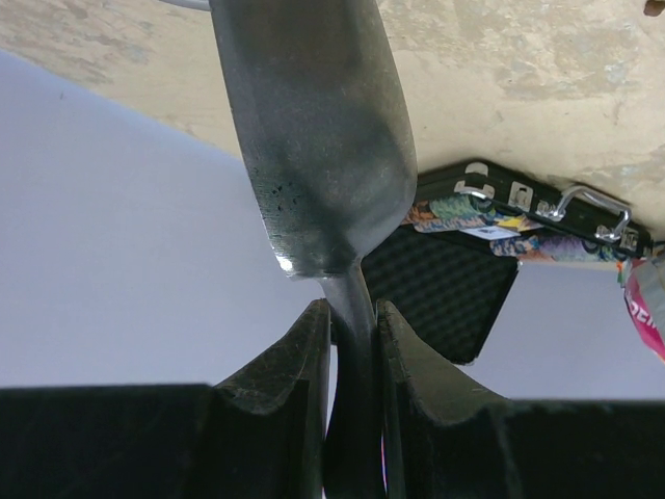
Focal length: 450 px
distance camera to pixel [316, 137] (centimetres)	9.6
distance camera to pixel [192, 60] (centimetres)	36.5
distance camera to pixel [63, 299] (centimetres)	52.0
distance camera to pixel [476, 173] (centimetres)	43.1
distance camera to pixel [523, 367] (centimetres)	98.8
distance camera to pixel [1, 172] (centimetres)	46.8
